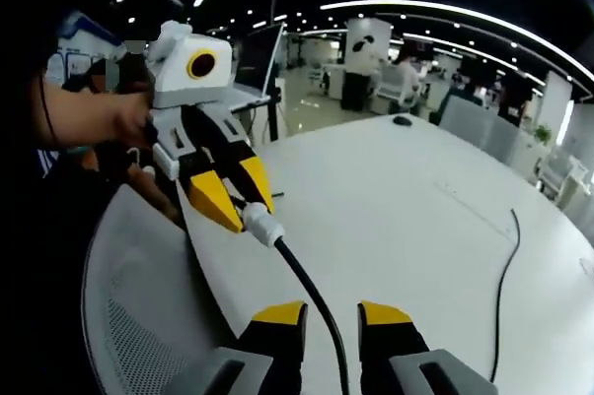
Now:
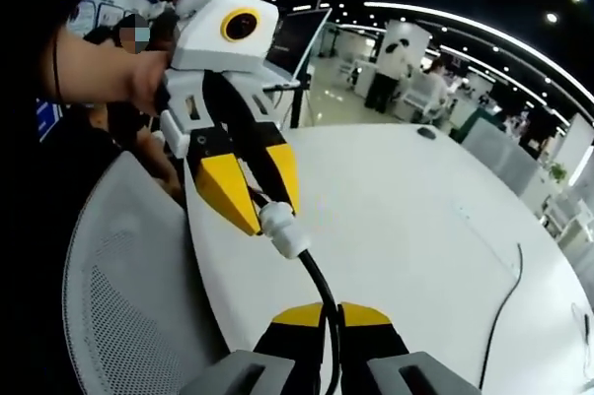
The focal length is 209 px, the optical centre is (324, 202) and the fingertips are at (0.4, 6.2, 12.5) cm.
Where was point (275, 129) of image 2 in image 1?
[246, 145]
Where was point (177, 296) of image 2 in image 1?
[187, 304]
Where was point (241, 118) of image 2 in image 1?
[216, 141]
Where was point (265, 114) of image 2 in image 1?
[236, 134]
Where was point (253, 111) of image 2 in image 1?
[225, 133]
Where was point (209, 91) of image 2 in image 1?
[187, 122]
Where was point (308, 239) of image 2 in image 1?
[281, 228]
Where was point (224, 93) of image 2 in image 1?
[200, 121]
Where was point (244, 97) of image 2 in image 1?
[216, 122]
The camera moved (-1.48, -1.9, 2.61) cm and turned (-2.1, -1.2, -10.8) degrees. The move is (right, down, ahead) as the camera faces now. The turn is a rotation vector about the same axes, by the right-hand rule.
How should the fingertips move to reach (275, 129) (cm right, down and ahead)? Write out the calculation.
In image 1: (246, 145)
Lens distortion: too large to triangulate
Estimated depth ≈ 14.1 cm
Right of the camera ≈ -3.5 cm
Down from the camera ≈ -5.2 cm
Offset = (right, down, depth) − fingertips = (-3.5, -5.2, 14.1) − (0.4, 6.2, 12.5) = (-3.9, -11.4, 1.6) cm
Is that point where the fingertips would close? no
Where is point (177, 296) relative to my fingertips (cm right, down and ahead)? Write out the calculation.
In image 1: (187, 304)
Lens distortion: too large to triangulate
Estimated depth ≈ 20.9 cm
Right of the camera ≈ -19.9 cm
Down from the camera ≈ 12.9 cm
Offset = (right, down, depth) − fingertips = (-19.9, 12.9, 20.9) − (0.4, 6.2, 12.5) = (-20.3, 6.7, 8.4) cm
Is that point where the fingertips would close? no
